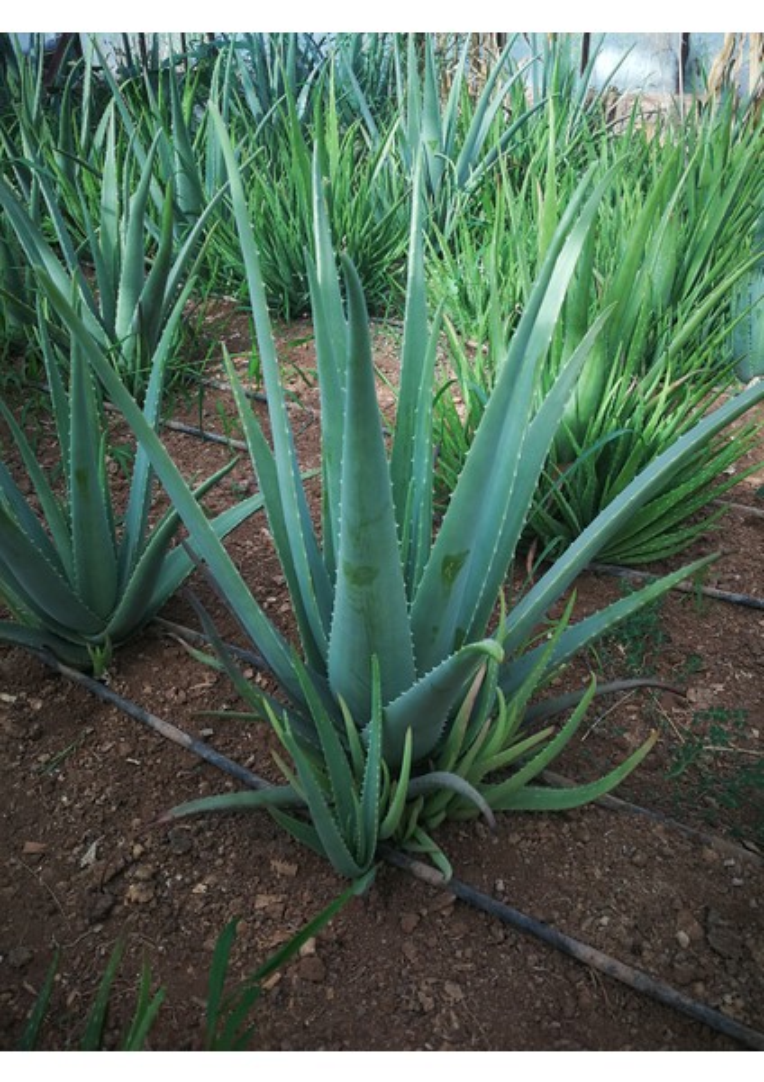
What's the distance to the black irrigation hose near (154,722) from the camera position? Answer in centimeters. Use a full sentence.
The depth at the black irrigation hose near (154,722) is 160 cm.
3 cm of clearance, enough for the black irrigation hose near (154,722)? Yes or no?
Yes
